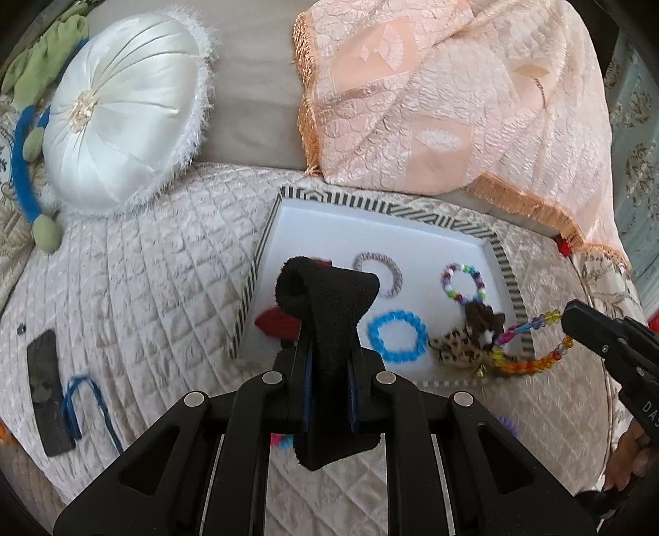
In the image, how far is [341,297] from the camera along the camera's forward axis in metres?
0.11

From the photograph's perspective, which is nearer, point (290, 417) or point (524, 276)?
point (290, 417)

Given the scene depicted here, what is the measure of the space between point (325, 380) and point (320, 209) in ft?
0.90

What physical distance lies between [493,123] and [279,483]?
0.52 meters

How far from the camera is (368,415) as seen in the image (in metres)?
0.07

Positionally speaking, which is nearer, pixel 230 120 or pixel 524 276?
pixel 524 276

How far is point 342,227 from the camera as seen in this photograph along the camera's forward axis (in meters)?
0.33

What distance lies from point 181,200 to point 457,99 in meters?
0.45

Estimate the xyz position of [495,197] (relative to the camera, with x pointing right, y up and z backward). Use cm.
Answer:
(30.7, 13.2, -37.2)

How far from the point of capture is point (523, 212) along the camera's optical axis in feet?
1.25

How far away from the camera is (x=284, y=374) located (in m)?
0.08

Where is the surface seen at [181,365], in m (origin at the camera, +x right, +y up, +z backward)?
(-0.139, -0.092, -0.205)

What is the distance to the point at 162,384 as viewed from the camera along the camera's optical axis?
189 millimetres

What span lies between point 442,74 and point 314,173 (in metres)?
0.28

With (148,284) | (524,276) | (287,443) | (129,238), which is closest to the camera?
(287,443)

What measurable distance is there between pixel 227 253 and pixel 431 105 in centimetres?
36.2

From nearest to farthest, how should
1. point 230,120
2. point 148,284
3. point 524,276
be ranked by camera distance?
point 148,284, point 524,276, point 230,120

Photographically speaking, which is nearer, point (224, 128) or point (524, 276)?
point (524, 276)

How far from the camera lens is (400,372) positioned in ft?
0.73

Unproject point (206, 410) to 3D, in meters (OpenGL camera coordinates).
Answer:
(-0.036, -0.042, -0.062)

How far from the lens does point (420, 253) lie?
0.32 meters

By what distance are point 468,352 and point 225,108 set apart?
0.51 meters

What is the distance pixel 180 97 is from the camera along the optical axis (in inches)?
9.63
